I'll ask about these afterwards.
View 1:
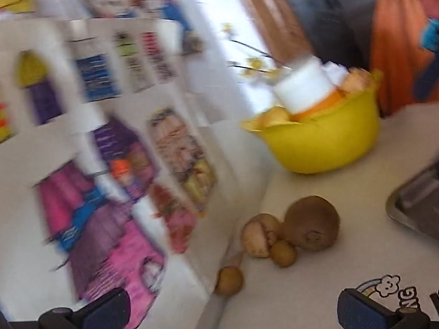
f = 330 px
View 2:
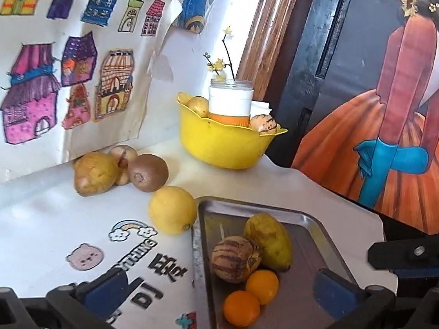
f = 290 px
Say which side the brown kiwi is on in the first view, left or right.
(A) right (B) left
(A) right
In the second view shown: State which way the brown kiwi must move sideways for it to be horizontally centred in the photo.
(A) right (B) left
(A) right
